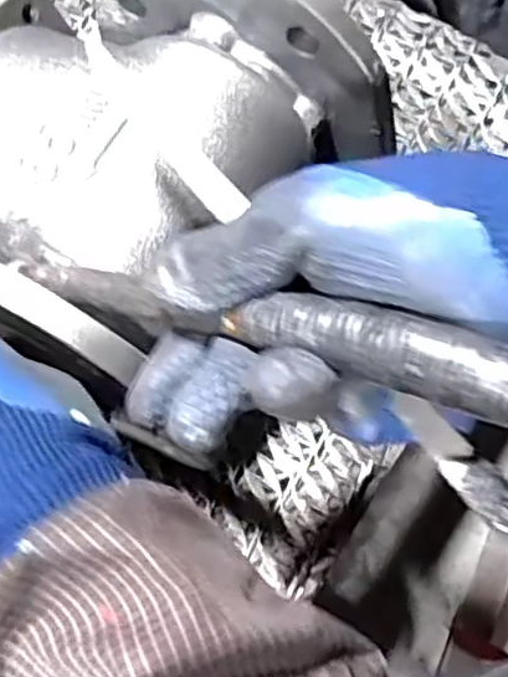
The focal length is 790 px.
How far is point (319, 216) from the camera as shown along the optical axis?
0.222 m

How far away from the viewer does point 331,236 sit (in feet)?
0.724

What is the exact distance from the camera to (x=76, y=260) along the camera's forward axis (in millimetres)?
336

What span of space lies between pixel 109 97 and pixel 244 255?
166 millimetres

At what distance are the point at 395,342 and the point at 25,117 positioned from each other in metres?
0.233

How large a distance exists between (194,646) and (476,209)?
0.132 metres

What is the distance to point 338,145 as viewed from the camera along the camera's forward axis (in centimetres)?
41.9

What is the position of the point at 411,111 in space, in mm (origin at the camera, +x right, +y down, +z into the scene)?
(106, -154, 543)

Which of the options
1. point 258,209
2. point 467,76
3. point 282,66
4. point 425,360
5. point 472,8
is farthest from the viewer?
point 472,8

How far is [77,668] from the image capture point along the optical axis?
0.201m

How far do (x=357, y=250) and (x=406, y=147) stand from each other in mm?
343

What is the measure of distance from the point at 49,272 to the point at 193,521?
5.40 inches

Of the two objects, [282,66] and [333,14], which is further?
[282,66]

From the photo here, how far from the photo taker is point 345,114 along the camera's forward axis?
0.400 meters

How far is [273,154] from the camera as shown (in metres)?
0.371

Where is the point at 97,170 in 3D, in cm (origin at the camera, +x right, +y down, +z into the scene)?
(-6.9, -7.4, 34.7)

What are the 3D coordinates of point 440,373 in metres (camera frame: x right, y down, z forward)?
(0.047, 0.009, 0.204)

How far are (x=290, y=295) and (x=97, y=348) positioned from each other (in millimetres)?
90

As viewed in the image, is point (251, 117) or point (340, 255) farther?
point (251, 117)

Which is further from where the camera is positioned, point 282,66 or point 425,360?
point 282,66

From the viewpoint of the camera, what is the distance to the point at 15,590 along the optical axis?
0.203 meters

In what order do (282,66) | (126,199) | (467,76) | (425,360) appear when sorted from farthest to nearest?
1. (467,76)
2. (282,66)
3. (126,199)
4. (425,360)

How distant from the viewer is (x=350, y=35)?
1.168ft
